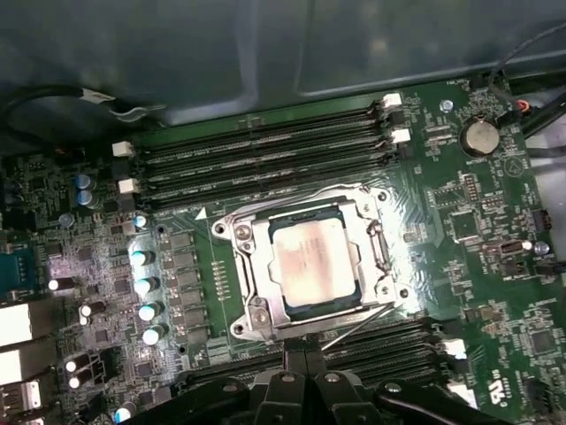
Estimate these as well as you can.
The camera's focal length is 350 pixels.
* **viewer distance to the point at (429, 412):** 3.5 inches.
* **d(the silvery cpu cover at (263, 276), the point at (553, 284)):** 6.7 inches.
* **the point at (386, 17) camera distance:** 5.6 inches.
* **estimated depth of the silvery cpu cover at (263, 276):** 7.4 inches.
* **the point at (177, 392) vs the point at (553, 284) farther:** The point at (553, 284).
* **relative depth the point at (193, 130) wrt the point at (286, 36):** 2.3 inches.
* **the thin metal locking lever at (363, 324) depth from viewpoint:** 7.6 inches.
